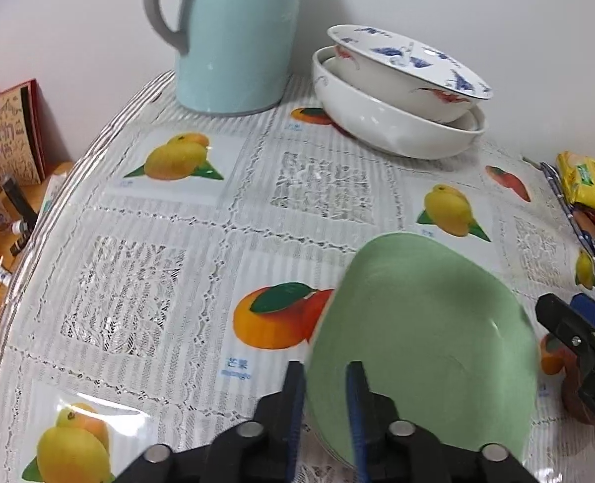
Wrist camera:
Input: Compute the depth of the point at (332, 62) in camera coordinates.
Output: 28 cm
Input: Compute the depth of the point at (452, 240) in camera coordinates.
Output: 23 cm
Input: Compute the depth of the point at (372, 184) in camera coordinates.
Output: 26 cm
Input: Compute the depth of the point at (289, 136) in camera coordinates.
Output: 29 cm
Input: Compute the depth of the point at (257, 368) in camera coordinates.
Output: 16 cm
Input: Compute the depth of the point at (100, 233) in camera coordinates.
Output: 19 cm
